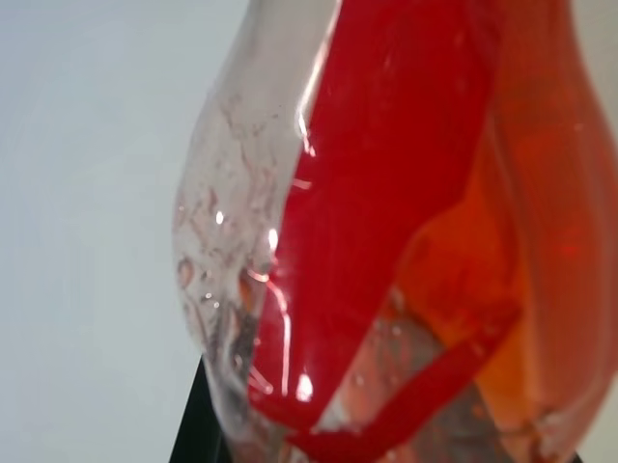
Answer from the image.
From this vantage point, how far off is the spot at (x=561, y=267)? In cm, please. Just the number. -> 20
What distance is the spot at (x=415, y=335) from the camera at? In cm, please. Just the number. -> 13
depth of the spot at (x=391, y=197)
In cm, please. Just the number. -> 18
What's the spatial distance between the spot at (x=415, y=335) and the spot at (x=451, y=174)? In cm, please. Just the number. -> 9
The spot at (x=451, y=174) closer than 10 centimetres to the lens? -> no
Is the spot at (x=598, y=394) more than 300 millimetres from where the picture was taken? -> no
